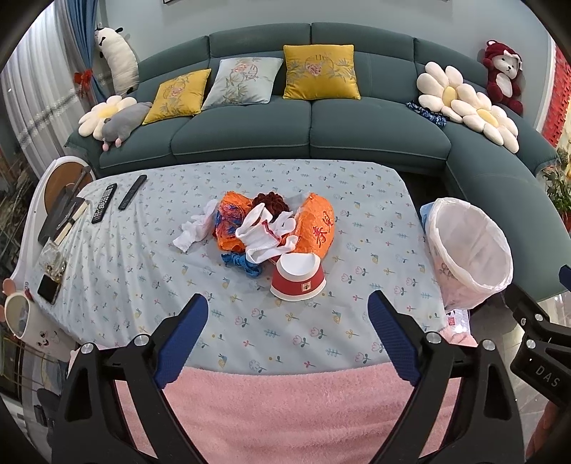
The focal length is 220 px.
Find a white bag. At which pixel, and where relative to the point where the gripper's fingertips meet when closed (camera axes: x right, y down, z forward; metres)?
(470, 246), offset (0.503, 0.004, 0.311)

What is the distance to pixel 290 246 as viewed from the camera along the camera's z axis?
1.092ft

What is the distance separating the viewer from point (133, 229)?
470mm

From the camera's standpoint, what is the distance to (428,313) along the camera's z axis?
0.297m

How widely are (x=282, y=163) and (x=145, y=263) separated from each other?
0.433 metres

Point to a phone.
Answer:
[48,289]

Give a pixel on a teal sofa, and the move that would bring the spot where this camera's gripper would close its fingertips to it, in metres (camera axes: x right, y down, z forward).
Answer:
(310, 131), offset (0.105, -0.466, 0.746)

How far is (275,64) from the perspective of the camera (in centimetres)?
103.5

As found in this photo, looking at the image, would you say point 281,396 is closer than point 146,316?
Yes

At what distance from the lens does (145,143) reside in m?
0.976

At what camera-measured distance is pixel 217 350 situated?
29.1 cm

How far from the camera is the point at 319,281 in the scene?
325 millimetres

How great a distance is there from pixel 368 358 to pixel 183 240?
40.0 centimetres

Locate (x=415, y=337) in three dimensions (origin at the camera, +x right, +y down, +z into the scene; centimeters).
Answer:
(5.2, 4.3, 7.1)

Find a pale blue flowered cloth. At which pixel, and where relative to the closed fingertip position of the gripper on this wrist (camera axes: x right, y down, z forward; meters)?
(142, 271), offset (-0.305, 0.048, 0.258)

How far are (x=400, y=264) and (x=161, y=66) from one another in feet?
6.383

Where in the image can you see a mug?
(21,317)

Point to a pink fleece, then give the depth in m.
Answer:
(285, 410), 0.220 m

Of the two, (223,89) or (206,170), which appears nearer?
(206,170)

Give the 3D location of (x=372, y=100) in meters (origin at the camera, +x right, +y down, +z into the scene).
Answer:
(0.484, -0.740, 1.007)

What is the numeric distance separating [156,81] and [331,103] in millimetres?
1360

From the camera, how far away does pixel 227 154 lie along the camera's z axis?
3.136 ft

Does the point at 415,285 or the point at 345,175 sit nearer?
the point at 415,285
